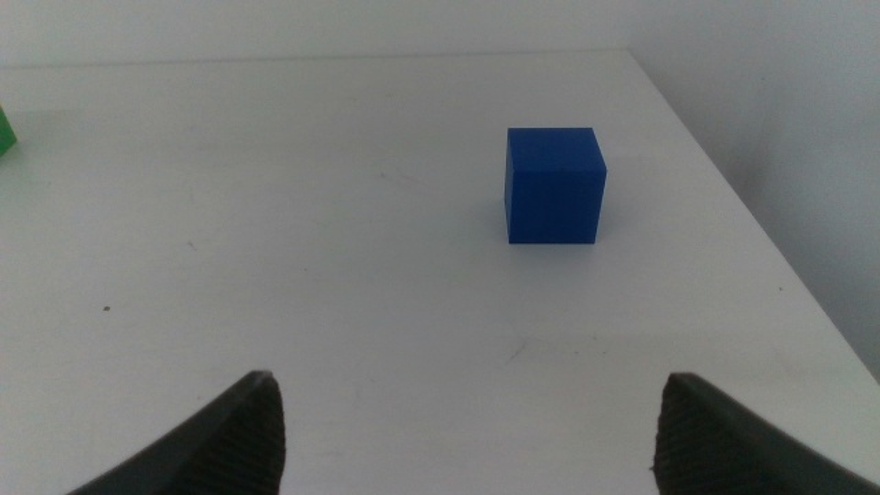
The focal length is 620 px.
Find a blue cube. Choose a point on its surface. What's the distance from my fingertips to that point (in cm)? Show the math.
Where the fingertips would meet: at (474, 411), depth ≈ 11.9 cm
Blue cube: at (554, 180), depth ≈ 34.4 cm
Forward = object depth − fingertip depth = 34.4 − 11.9 = 22.5 cm
Right of the fingertips ≈ 5.7 cm
Down from the fingertips ≈ -6.8 cm
Distance = √(forward² + right² + down²) = √(22.5² + 5.7² + (-6.8)²) = 24.2 cm
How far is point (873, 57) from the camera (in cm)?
45.4
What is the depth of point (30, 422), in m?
0.275
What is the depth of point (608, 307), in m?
0.328
